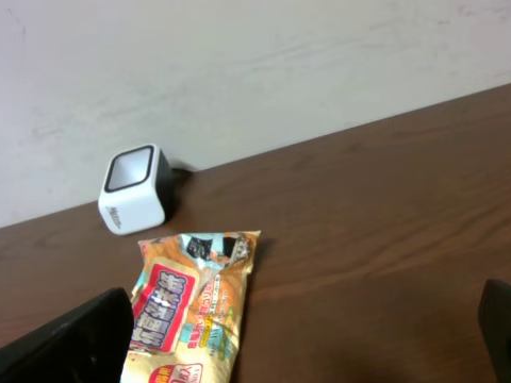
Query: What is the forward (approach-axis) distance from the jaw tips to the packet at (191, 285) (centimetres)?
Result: 17.7 centimetres
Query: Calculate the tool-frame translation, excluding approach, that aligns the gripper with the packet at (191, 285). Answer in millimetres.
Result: Left: 98 millimetres, down: 138 millimetres
